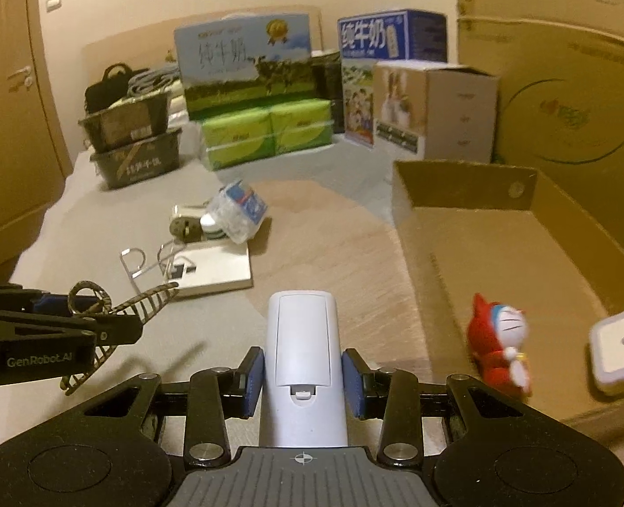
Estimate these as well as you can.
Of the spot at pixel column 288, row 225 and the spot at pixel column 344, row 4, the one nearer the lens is the spot at pixel column 288, row 225.
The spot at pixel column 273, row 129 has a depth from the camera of 60 cm.
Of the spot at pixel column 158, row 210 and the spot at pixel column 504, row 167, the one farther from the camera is the spot at pixel column 158, row 210.
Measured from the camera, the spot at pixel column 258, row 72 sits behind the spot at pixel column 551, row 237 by 25 cm.
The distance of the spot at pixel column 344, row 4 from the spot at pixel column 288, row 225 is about 168 cm.
